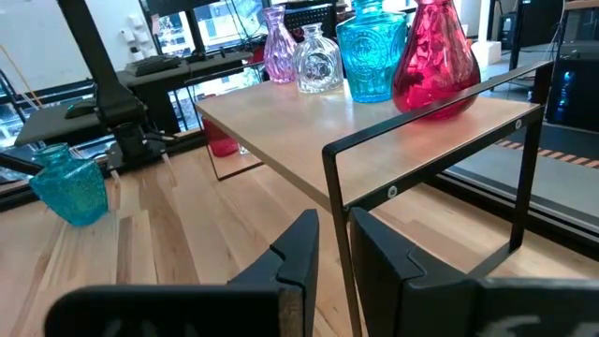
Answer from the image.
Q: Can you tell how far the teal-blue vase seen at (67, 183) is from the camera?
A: Around 45.2 cm.
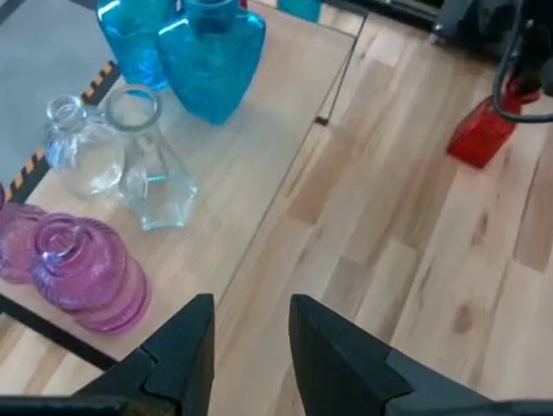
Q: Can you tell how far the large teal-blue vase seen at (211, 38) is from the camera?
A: Around 32.6 cm.
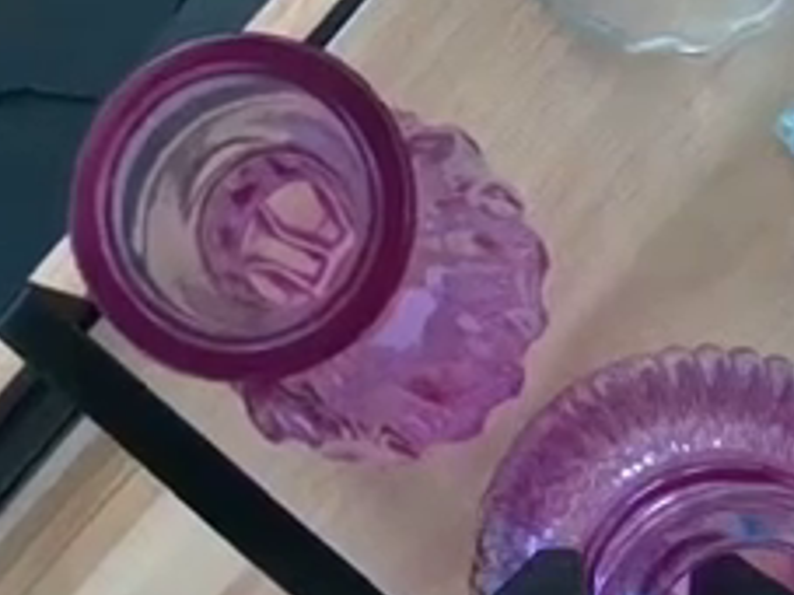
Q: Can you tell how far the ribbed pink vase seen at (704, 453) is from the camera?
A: Around 11.7 cm.
